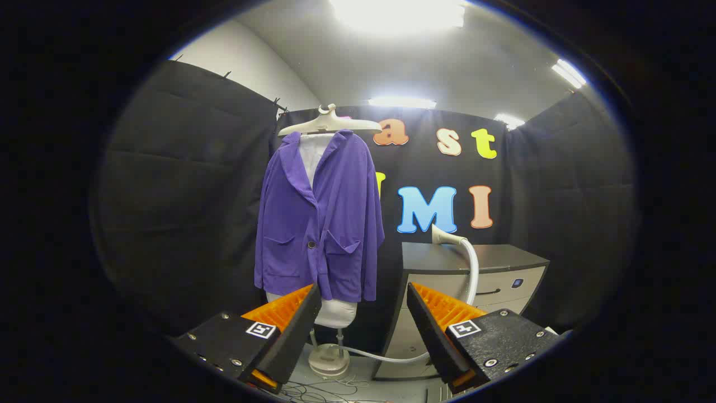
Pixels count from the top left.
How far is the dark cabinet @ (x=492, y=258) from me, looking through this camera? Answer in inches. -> The camera is 17.4 inches from the dark cabinet @ (x=492, y=258).
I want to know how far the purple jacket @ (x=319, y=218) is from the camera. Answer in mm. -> 468 millimeters.
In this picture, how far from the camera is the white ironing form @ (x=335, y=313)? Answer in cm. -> Roughly 44.0 centimeters from the viewpoint.
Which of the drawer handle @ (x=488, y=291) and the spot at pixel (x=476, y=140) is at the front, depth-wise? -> Going with the drawer handle @ (x=488, y=291).
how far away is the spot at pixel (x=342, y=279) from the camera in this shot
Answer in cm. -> 45.2 centimeters, roughly.
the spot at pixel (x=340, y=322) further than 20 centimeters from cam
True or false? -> true
